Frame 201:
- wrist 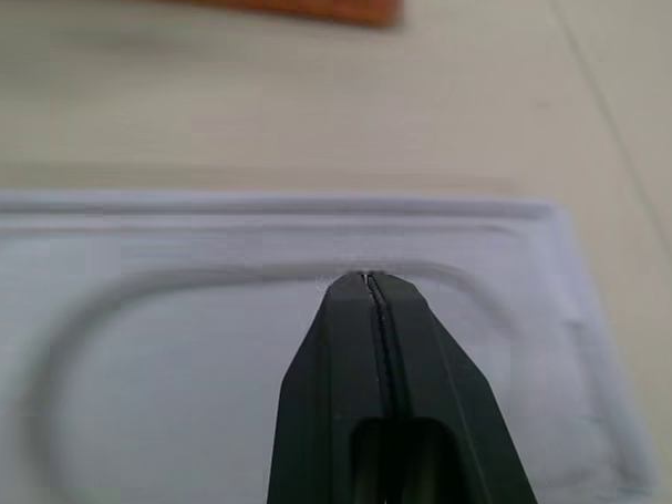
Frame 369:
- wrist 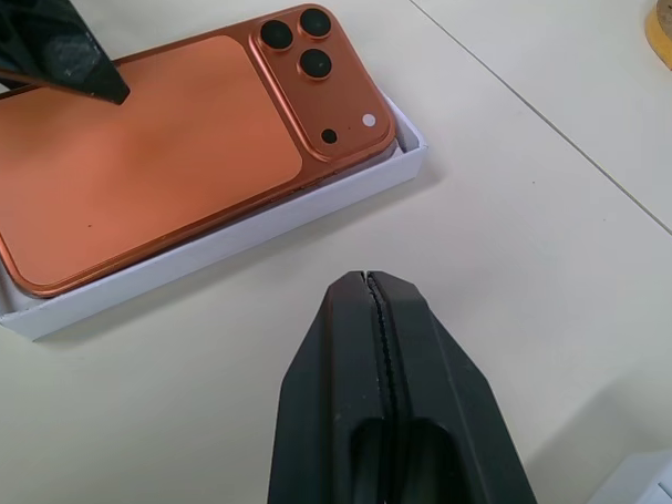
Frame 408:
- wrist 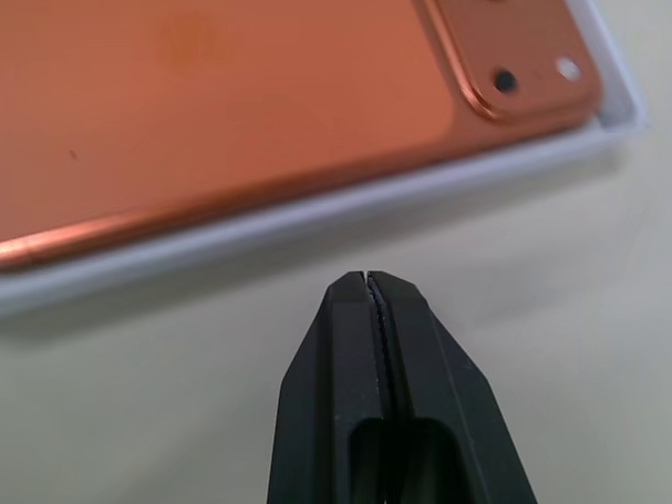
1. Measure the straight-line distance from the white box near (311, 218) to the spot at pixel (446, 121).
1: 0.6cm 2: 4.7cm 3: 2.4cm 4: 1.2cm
2
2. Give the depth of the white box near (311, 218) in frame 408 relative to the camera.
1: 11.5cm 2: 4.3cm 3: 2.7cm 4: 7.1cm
1
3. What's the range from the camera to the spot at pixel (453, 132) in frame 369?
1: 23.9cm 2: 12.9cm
1
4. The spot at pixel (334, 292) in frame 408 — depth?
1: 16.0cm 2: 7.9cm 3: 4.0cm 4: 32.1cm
2
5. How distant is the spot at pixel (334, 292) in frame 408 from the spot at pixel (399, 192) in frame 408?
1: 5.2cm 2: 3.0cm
1
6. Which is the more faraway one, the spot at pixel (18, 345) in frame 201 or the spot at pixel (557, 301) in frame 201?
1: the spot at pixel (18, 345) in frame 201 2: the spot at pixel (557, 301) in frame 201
2
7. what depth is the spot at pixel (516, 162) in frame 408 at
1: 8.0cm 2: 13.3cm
2
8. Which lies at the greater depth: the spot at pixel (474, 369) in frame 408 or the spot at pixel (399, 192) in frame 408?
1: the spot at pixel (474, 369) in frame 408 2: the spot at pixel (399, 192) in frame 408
2
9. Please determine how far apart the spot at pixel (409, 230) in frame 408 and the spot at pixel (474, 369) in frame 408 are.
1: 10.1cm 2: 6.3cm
2
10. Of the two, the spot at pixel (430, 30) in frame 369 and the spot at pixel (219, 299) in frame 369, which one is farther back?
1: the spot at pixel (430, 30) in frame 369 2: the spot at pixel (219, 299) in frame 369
1
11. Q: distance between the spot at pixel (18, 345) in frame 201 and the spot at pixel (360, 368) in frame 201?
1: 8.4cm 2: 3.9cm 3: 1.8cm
1
